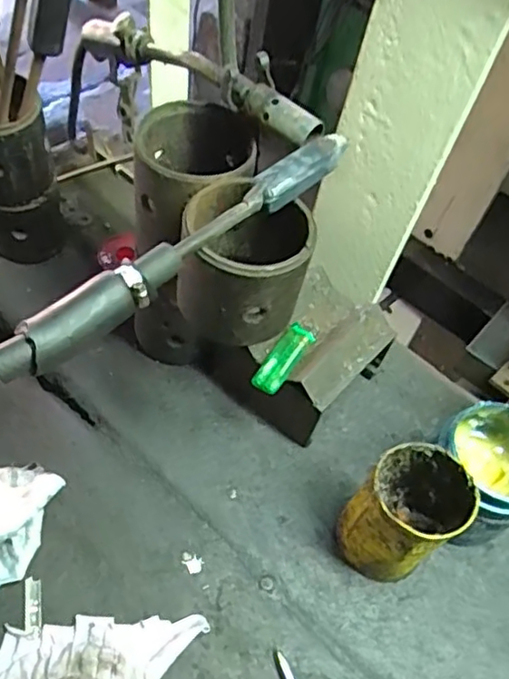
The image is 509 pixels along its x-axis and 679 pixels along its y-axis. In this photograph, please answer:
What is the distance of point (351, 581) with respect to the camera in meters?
0.509

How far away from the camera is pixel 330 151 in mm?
434

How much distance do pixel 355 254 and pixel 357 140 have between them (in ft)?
0.484

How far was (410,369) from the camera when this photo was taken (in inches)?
25.54

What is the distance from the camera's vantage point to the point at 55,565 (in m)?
0.486

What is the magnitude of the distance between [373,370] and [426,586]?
8.52 inches

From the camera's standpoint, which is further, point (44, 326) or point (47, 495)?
point (47, 495)

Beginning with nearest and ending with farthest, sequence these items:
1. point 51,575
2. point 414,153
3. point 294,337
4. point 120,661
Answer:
point 120,661 → point 51,575 → point 294,337 → point 414,153

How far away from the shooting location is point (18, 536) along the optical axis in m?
0.485

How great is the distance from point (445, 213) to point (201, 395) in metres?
0.644

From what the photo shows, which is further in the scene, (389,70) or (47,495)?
(389,70)

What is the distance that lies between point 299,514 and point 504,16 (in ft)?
1.499

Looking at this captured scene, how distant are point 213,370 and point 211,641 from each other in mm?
248

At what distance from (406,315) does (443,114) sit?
0.658 meters

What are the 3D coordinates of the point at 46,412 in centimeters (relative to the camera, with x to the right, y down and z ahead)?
(-20.0, 7.0, 57.3)

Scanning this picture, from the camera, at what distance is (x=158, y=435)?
0.563 metres

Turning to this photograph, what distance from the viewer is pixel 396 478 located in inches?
20.22

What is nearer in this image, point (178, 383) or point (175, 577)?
point (175, 577)

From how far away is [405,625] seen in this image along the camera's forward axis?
493mm

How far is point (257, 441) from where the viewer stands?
0.579 meters

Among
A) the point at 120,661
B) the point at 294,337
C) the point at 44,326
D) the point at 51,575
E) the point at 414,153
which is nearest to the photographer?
the point at 44,326

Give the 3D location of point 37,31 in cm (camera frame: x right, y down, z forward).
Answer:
(-17.7, -24.8, 51.3)

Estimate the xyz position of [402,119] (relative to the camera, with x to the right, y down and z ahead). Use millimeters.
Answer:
(153, -227, 682)
